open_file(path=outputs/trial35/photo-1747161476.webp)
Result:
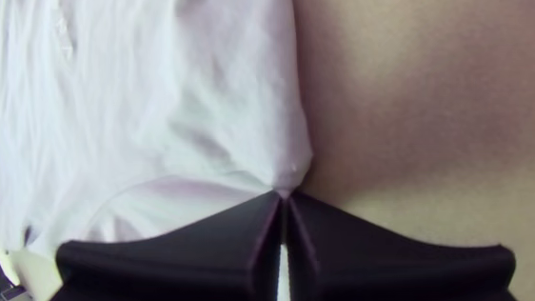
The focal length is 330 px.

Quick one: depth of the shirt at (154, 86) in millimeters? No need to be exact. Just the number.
135
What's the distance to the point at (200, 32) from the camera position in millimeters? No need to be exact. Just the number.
111
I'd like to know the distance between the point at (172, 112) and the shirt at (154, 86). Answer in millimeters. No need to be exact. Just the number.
20
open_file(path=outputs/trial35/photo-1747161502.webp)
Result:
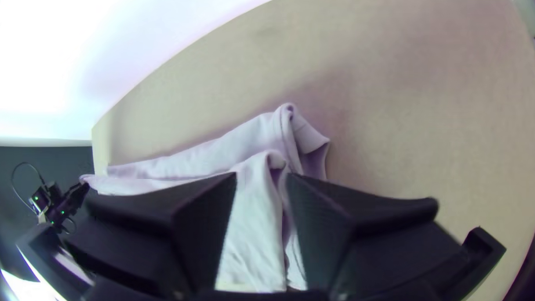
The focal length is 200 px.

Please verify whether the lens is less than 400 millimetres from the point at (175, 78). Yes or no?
yes
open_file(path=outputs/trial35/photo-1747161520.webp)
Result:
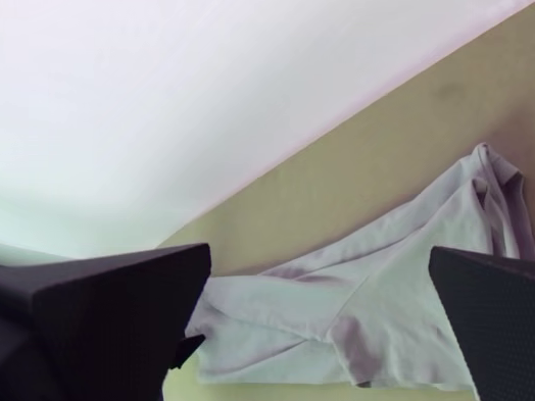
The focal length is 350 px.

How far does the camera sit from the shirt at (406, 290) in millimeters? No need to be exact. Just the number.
318
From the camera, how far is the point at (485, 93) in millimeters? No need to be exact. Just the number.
270
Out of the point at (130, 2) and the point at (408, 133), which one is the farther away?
point at (408, 133)
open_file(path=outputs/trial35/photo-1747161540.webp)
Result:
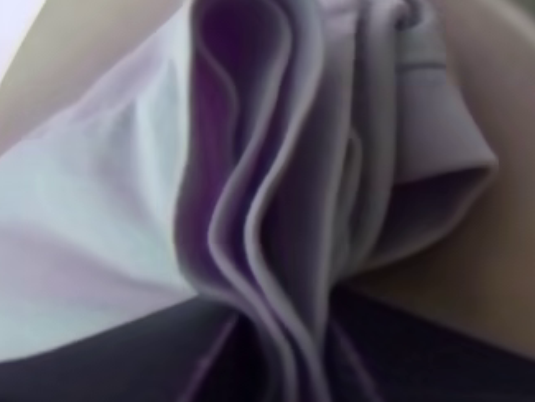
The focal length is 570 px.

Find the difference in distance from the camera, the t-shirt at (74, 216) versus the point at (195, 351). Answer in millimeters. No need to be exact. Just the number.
73
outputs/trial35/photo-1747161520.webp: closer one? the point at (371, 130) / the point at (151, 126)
point at (371, 130)
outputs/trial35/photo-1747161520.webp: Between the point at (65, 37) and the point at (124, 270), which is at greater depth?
point at (65, 37)
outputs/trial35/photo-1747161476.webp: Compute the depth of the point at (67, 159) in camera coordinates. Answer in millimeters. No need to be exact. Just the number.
196
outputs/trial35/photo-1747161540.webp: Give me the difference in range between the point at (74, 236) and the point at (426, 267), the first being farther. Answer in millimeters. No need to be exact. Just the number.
38
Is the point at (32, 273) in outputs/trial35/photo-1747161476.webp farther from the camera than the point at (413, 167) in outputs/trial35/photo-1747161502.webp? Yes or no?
yes
